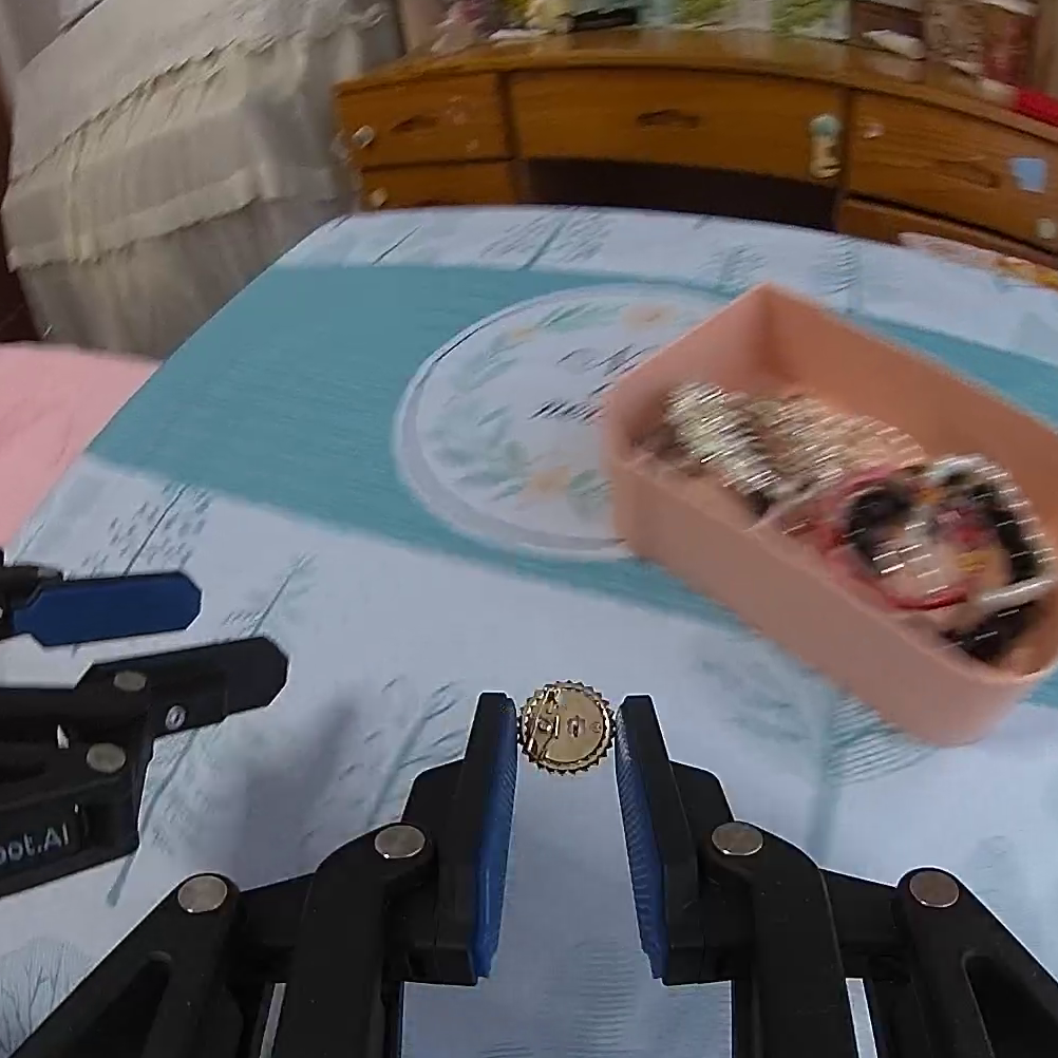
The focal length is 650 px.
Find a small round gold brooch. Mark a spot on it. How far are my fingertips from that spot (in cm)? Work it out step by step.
Where the fingertips would meet: pixel (566, 739), depth ≈ 12.9 cm
Small round gold brooch: pixel (566, 728), depth ≈ 11.8 cm
Forward = object depth - fingertip depth = 11.8 - 12.9 = -1.1 cm
Right of the fingertips ≈ 0.0 cm
Down from the fingertips ≈ -0.6 cm
Distance = √(forward² + right² + down²) = √((-1.1)² + 0.0² + (-0.6)²) = 1.3 cm
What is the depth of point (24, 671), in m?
0.23
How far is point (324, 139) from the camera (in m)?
0.98
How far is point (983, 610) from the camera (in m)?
0.19
